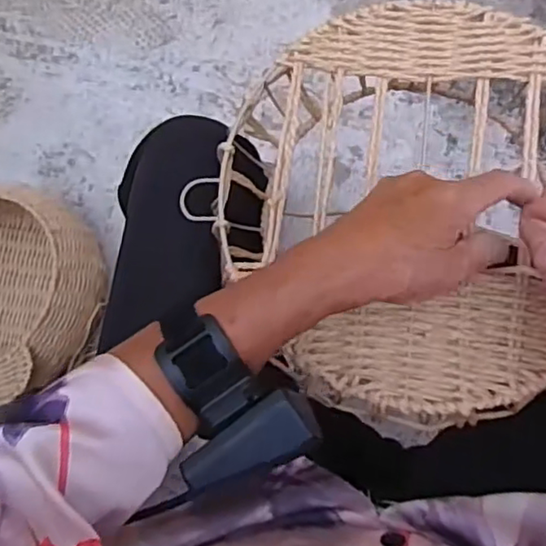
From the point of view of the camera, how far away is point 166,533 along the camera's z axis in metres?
0.391

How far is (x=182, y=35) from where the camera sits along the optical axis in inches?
44.66

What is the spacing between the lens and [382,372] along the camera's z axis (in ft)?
1.350

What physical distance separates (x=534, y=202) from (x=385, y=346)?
0.130m

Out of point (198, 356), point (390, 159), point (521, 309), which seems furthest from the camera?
point (390, 159)

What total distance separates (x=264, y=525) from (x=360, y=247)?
0.183 metres

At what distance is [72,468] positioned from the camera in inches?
12.29

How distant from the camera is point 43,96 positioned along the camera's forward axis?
110.2cm

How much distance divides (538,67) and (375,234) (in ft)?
0.645

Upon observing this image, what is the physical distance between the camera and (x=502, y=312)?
404 mm

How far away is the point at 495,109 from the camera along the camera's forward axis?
1042mm

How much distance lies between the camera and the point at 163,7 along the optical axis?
3.803ft

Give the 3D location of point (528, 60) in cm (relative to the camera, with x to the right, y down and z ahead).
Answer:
(17.9, -14.9, 41.7)

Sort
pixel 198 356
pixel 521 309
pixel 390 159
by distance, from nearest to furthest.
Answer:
pixel 198 356, pixel 521 309, pixel 390 159

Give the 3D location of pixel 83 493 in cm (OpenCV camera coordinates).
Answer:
(-9.4, 10.7, 32.1)

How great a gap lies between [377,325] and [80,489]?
0.664 ft

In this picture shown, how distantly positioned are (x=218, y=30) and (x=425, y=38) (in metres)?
0.794

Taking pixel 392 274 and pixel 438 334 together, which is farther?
pixel 438 334

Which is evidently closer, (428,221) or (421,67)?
(428,221)

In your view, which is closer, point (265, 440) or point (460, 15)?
point (265, 440)

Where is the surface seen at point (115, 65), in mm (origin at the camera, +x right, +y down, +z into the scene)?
(-293, -388, 1107)

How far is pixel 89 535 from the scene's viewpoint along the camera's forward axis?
1.028 ft

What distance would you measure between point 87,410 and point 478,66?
13.14 inches
